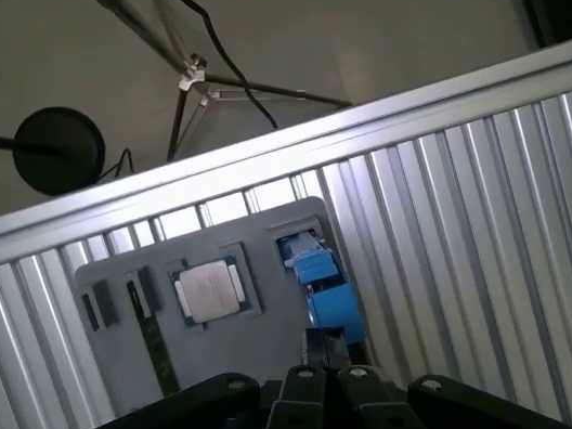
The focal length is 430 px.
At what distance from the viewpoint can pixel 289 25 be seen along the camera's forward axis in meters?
1.178

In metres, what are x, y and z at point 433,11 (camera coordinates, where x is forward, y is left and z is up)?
(1.171, -0.406, 0.558)

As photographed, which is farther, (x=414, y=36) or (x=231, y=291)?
(x=414, y=36)

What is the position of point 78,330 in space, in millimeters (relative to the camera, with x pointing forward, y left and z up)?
(351, 171, -96)

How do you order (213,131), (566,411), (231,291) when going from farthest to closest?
1. (213,131)
2. (566,411)
3. (231,291)

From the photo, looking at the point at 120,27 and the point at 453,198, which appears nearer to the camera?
the point at 453,198

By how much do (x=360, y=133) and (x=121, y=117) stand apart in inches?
39.63

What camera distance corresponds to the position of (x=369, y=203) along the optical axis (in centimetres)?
34.8

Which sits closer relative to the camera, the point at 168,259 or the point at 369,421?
the point at 369,421

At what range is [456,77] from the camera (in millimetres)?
344

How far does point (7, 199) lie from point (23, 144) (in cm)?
24.0

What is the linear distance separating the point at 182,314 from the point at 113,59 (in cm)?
106.7

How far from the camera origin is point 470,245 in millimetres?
351

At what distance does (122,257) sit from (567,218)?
364mm

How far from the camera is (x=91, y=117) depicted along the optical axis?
3.899ft

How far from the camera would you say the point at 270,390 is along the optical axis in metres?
0.104

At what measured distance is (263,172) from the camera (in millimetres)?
346

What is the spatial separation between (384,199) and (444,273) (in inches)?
3.08

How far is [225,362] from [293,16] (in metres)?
1.067

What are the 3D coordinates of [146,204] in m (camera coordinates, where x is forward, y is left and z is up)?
(0.347, 0.112, 0.008)

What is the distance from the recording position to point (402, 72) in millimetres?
1177

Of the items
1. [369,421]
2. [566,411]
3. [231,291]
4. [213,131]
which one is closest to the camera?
[369,421]

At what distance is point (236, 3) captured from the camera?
3.866 feet
